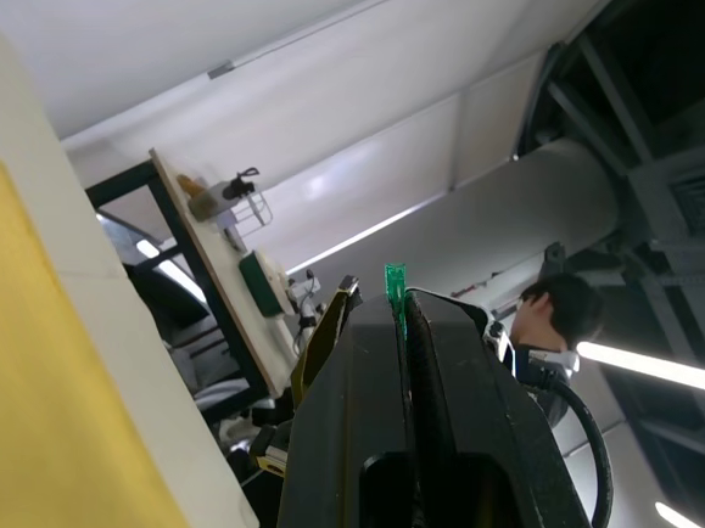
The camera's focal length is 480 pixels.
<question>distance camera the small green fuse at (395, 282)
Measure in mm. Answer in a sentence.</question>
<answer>The small green fuse at (395, 282) lies at roughly 99 mm from the camera.</answer>
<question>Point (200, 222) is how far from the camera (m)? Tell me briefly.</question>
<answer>The distance between the lens and point (200, 222) is 1.318 m.</answer>
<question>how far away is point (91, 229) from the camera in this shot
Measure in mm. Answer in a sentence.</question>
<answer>From the viewpoint of this photo, point (91, 229) is 704 mm away.</answer>
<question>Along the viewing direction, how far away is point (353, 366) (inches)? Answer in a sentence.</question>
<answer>From the viewpoint of this photo, point (353, 366) is 2.7 in away.</answer>
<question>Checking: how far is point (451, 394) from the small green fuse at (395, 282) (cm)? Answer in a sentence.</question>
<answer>The direct distance between point (451, 394) and the small green fuse at (395, 282) works out to 3.9 cm.</answer>
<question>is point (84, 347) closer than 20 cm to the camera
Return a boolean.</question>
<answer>False</answer>
